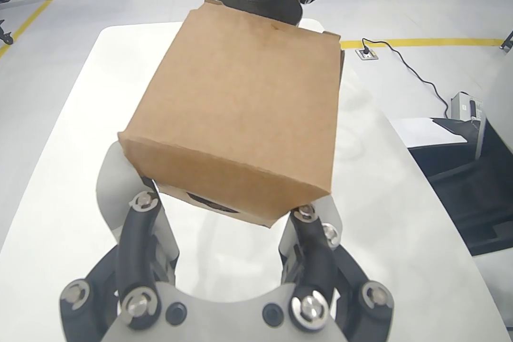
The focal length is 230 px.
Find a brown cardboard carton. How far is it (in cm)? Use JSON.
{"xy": [241, 108], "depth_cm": 8.8}
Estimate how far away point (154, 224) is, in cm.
8.3
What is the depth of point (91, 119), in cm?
40.3
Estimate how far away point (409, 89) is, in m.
1.356
